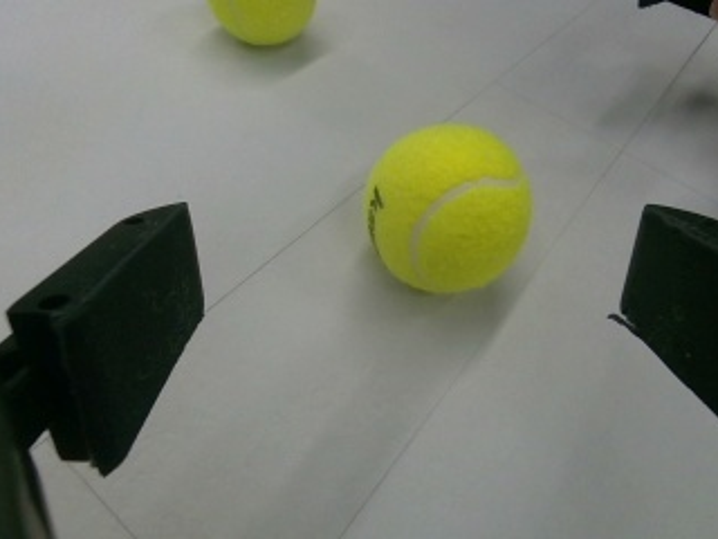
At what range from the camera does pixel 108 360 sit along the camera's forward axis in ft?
0.228

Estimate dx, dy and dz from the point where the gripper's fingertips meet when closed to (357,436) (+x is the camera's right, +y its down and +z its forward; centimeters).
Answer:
(-1.0, 6.3, 6.3)

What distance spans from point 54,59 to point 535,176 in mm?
276

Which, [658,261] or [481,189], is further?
[481,189]

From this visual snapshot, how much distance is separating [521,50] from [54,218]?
31.5 cm

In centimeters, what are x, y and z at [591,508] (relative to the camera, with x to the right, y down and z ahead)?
(8.0, 8.3, 16.4)

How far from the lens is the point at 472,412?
181 millimetres

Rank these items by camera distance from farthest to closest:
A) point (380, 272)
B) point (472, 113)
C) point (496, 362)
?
point (472, 113) > point (380, 272) > point (496, 362)

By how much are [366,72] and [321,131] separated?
0.068 metres

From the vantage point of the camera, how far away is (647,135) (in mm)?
304

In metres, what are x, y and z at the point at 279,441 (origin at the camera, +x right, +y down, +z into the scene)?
(-0.027, 0.058, 0.166)

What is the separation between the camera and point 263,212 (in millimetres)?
228

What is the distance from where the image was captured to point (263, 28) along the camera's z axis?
0.282m

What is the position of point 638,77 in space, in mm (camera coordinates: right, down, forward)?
(206, -142, 347)

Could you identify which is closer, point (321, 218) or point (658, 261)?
point (658, 261)

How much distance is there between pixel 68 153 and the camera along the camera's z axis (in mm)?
236

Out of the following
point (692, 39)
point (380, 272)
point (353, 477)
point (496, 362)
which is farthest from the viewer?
point (692, 39)

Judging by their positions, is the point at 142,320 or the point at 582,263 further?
the point at 582,263

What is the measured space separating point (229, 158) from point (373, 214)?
10.1 cm

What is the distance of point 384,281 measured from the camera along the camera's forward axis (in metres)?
0.212

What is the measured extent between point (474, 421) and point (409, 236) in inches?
2.85

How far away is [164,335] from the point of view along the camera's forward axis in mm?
86

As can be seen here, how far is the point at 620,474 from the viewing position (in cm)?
17.2

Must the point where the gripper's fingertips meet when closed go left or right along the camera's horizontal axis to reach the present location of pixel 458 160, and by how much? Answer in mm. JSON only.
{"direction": "right", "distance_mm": 25}

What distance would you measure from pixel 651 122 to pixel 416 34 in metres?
0.172

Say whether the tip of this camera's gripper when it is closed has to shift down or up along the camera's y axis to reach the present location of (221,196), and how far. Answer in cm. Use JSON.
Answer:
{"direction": "up", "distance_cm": 2.9}

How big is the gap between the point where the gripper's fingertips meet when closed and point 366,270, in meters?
0.108
